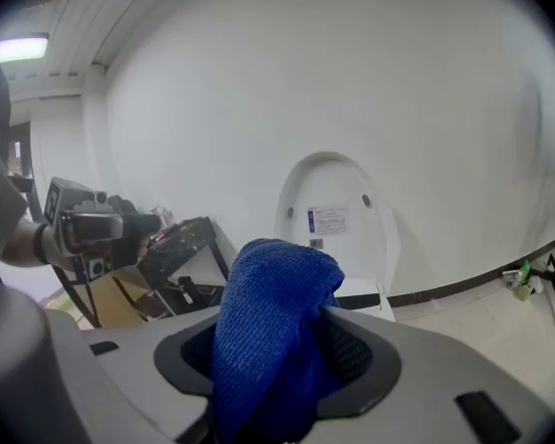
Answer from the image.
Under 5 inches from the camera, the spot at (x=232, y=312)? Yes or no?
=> Yes.
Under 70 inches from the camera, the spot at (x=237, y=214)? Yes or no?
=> Yes.
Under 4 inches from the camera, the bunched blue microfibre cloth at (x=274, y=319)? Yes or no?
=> Yes.
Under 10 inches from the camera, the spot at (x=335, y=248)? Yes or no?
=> No.
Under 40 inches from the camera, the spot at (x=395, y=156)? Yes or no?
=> Yes.
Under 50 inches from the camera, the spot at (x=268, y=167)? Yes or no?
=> Yes.
